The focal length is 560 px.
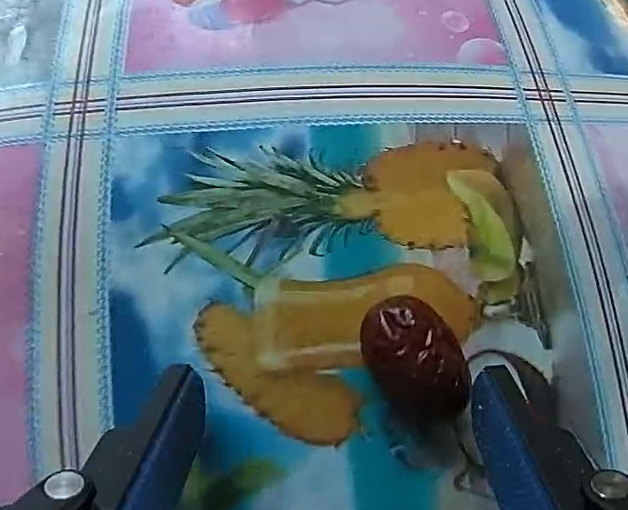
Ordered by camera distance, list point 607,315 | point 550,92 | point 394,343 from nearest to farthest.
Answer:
point 394,343 → point 607,315 → point 550,92

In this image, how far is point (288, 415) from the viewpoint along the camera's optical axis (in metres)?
0.13

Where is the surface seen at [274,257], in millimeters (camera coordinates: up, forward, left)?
(-1, 145, 10)

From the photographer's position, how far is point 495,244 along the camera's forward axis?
6.01 inches

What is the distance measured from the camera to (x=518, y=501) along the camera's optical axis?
87mm

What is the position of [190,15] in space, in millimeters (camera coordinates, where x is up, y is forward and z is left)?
(78, 169, 41)

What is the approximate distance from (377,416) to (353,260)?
4.1 centimetres

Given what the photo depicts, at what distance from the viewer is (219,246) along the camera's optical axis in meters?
0.14

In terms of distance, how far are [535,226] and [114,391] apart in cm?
12.4

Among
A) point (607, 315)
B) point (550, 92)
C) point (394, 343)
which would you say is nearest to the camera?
point (394, 343)

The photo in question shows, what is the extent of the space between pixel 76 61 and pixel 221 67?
1.87 inches

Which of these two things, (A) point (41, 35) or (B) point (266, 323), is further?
(A) point (41, 35)

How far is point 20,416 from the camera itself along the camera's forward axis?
12.4 centimetres

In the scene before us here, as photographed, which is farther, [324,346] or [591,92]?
[591,92]

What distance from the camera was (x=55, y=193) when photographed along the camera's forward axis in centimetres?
14.4

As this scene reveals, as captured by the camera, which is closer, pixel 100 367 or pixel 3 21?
pixel 100 367

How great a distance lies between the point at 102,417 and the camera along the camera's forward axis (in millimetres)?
127

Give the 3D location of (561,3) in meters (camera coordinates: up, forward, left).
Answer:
(0.100, 0.191, -0.098)

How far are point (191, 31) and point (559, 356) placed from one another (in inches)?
5.86

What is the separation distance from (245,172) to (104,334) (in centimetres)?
5.8

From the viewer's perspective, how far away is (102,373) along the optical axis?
0.13 m

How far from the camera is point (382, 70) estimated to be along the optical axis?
169 mm
